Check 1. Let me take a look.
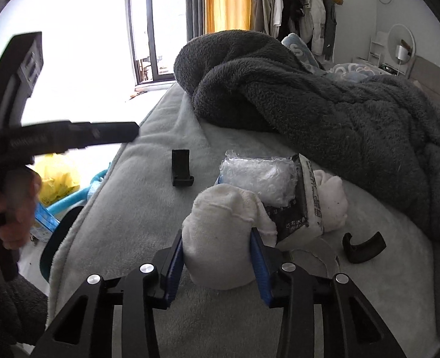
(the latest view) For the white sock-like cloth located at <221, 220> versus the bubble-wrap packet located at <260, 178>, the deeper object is the bubble-wrap packet.
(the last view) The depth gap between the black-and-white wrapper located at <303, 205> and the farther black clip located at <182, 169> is 0.079 metres.
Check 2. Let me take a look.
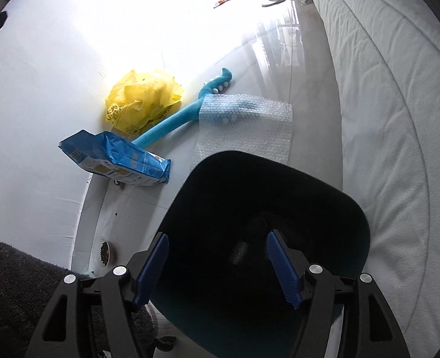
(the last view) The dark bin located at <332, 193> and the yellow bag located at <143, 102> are 0.688 metres apart.
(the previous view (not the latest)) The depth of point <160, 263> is 0.084 metres.
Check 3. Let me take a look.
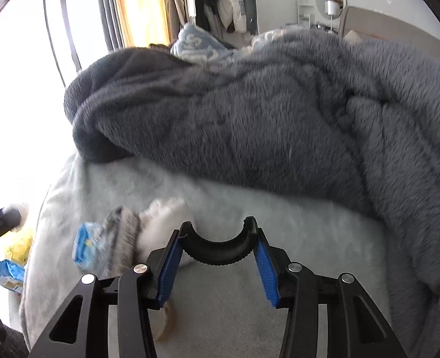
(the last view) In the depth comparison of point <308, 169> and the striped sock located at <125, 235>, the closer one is the striped sock located at <125, 235>.
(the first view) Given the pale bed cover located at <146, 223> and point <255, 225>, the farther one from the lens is the pale bed cover located at <146, 223>.
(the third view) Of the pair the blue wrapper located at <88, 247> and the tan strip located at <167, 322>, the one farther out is the blue wrapper.
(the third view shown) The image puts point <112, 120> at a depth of 0.198 metres.
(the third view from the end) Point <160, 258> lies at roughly 0.088 metres from the camera.
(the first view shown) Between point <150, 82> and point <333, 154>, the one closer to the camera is point <333, 154>.
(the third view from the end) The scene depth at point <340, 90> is 0.251 metres.
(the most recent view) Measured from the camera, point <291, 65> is 0.210 metres away.
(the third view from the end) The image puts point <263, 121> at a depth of 0.286 metres.
